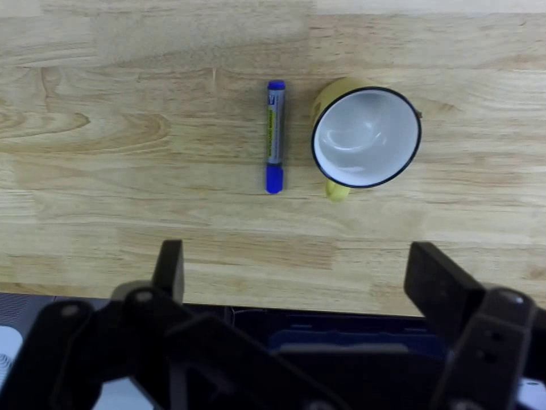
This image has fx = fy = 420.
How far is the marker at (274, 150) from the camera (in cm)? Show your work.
Actual span ≈ 12.9 cm
Edge pixels: (274, 193), (276, 80)
Apparent span = √((276 − 274)² + (193 − 80)²) = 113 px
Distance from the camera = focal length × actual span ÷ apparent span = 420 × 12.9 ÷ 113 = 47.9 cm
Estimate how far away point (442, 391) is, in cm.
7.4
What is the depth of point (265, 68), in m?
0.442
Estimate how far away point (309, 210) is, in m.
0.513
